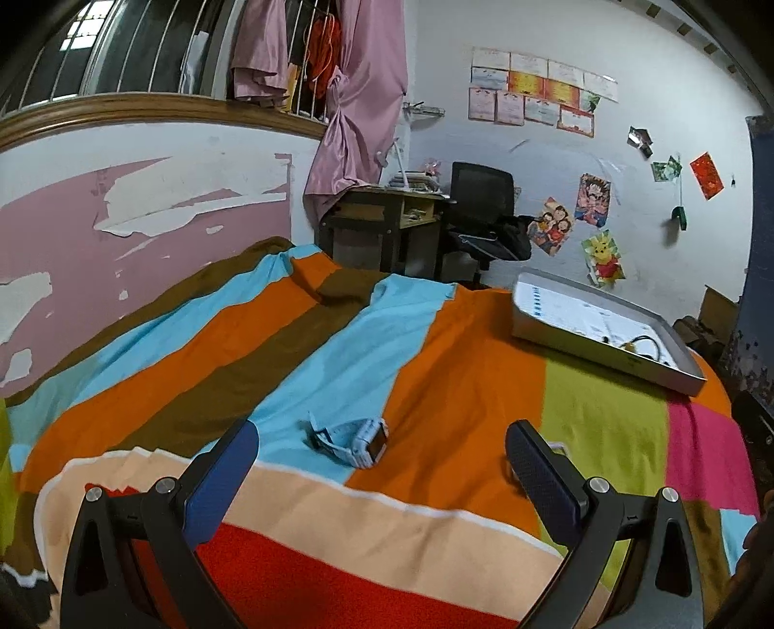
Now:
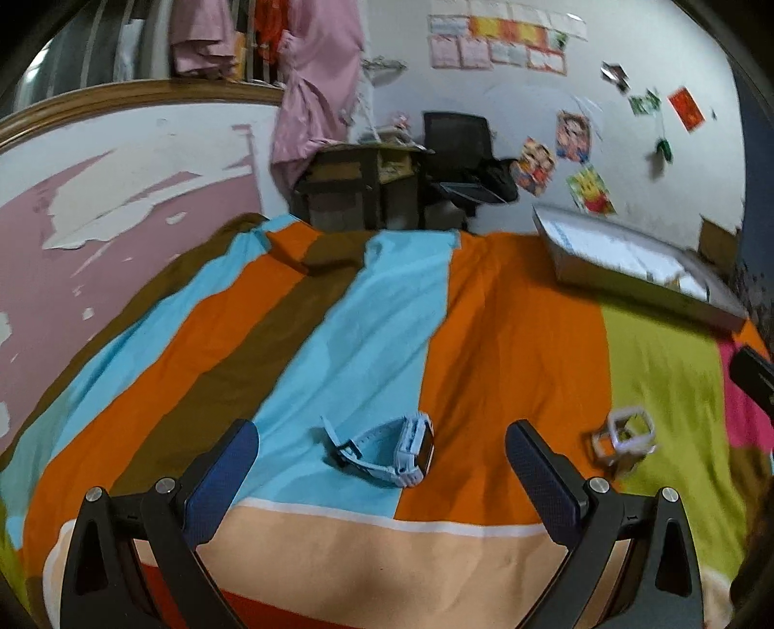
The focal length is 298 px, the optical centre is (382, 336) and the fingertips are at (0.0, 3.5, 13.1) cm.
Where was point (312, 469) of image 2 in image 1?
[293, 445]
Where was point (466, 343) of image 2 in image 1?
[428, 374]
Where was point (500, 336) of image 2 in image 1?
[452, 373]
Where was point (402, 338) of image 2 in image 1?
[381, 364]
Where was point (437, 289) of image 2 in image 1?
[420, 330]
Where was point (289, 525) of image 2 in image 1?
[266, 478]
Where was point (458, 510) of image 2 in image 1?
[390, 488]
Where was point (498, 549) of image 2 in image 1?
[413, 521]
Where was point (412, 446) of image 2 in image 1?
[366, 436]
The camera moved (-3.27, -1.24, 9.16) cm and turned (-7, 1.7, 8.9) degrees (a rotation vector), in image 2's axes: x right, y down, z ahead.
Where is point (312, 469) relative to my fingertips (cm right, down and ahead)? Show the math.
Match in image 1: (293, 445)
Lens distortion: small
Without the rotation = (293, 445) rotated by (7, -1.7, -8.9) degrees = (302, 419)
Parallax in y = 419 − 469 = -50 px
Pixels from centre = 419 − 336 = 83 px
Depth = (focal length × move down − pixels from centre × move ahead) ÷ parallax = (298 × (-1.24) − 83 × 9.16) ÷ (-50) = (-369.52 − 760.28) ÷ (-50) = -1129.8 ÷ (-50) = 22.6 cm
Right of the camera ≈ -5.9 cm
Down from the camera ≈ 11.0 cm
Offset = (right, down, depth) − fingertips = (-5.9, 11.0, 22.6) − (0.0, 3.5, 13.1) = (-5.9, 7.5, 9.5) cm
Would closing now pinch that exact spot? no
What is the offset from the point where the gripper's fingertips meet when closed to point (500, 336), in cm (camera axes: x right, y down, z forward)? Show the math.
Match in image 1: (452, 373)
Lens distortion: too large to triangulate
Depth by eye ≈ 26.6 cm
Right of the camera ≈ 11.1 cm
Down from the camera ≈ 0.0 cm
Offset = (right, down, depth) − fingertips = (11.1, 0.0, 26.6) − (0.0, 3.5, 13.1) = (11.1, -3.5, 13.5) cm
Would closing now pinch that exact spot? no
